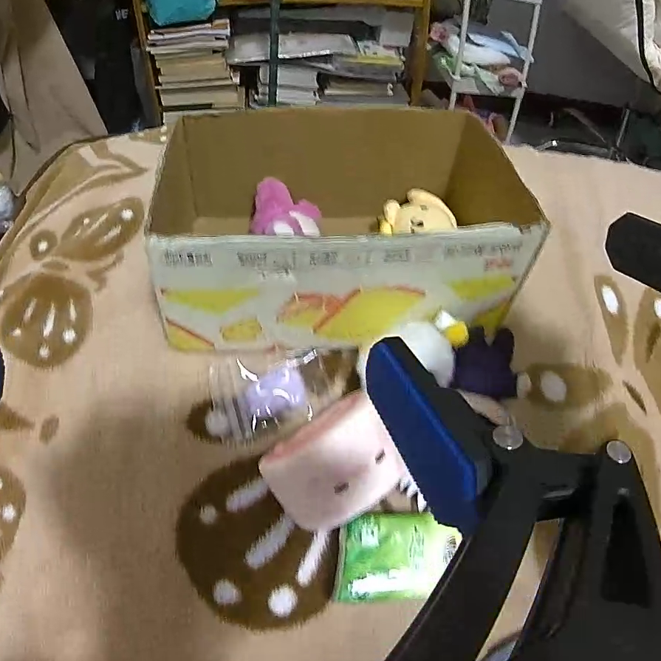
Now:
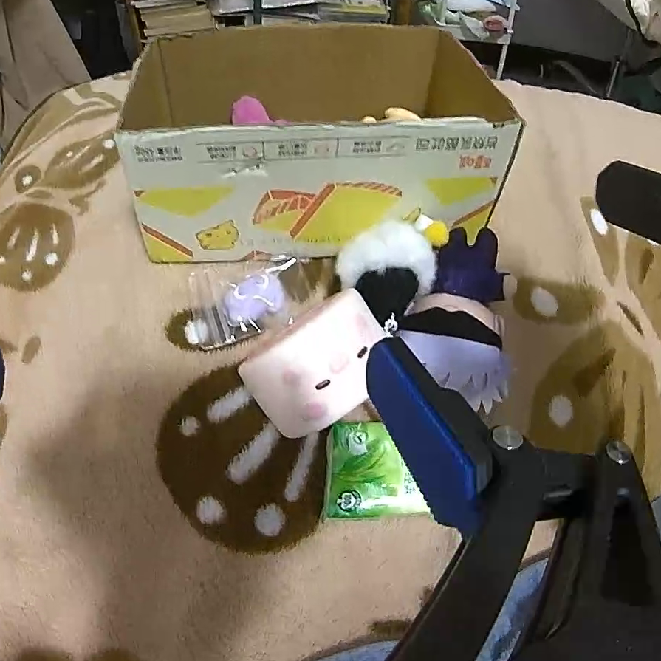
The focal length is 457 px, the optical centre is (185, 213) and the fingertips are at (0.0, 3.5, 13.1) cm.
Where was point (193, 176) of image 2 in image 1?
[221, 279]
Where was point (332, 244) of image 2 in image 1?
[353, 340]
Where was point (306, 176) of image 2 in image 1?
[334, 280]
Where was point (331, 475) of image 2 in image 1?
[343, 564]
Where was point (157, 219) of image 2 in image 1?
[181, 314]
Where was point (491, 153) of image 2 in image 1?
[514, 255]
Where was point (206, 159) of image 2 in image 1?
[236, 266]
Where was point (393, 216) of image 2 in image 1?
[415, 315]
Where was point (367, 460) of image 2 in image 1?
[378, 551]
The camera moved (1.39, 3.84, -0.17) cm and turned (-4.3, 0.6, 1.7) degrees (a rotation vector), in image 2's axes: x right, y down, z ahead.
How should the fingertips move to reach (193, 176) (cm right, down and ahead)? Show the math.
Match in image 1: (221, 279)
Lens distortion: small
With the camera's turn undone = (221, 279) rotated by (4.3, -0.6, -1.7) degrees = (217, 243)
Shift in y = 243 - 176 = 67 px
Pixels from centre = 243 - 213 = 30 px
Depth = (focal length · move down - pixels from centre · move ahead) / shift = (457 · 3.84 - 30 · (-0.17)) / 67 = (1754.88 - (-5.1)) / 67 = 1759.98 / 67 = 26.3 cm
Right of the camera = (x - centre x) · depth / focal length = (193 - 185) · 26.3 / 457 = 0.5 cm
Down from the camera = (y - centre y) · depth / focal length = (176 - 213) · 26.3 / 457 = -2.1 cm
Offset = (right, down, depth) - fingertips = (0.5, -2.1, 26.3) - (0.0, 3.5, 13.1) = (0.5, -5.6, 13.2) cm
Is that point where the fingertips would close? no
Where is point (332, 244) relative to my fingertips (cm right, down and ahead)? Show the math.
Match in image 1: (353, 340)
Lens distortion: too large to triangulate
Depth ≈ 29.1 cm
Right of the camera ≈ 9.7 cm
Down from the camera ≈ 2.1 cm
Offset = (right, down, depth) - fingertips = (9.7, 2.1, 29.1) - (0.0, 3.5, 13.1) = (9.7, -1.4, 16.0) cm
Is that point where the fingertips would close? no
